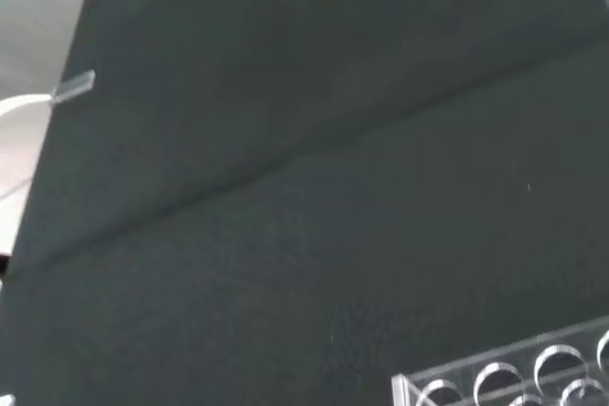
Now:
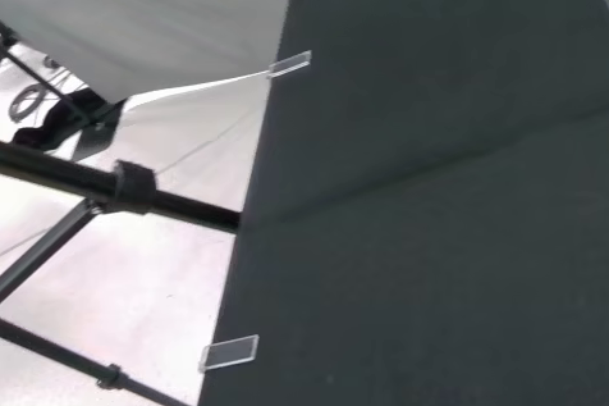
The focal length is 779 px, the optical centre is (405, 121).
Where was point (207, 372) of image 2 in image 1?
out of view
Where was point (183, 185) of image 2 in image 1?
hidden
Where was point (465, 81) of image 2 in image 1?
[243, 102]
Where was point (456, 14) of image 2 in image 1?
[241, 30]
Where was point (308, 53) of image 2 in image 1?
[92, 73]
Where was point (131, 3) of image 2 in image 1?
out of view
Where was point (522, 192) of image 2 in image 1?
[288, 220]
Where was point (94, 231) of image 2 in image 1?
out of view
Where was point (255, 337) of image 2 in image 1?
[9, 398]
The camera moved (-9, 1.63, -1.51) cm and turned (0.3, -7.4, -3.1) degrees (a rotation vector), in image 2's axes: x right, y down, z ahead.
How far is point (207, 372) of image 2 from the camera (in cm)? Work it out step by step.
Same point in image 1: out of view, so can't triangulate
Depth by eye: about 55.1 cm
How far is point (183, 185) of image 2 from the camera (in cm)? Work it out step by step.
Same point in image 1: hidden, so can't triangulate
Depth by eye: about 228.1 cm
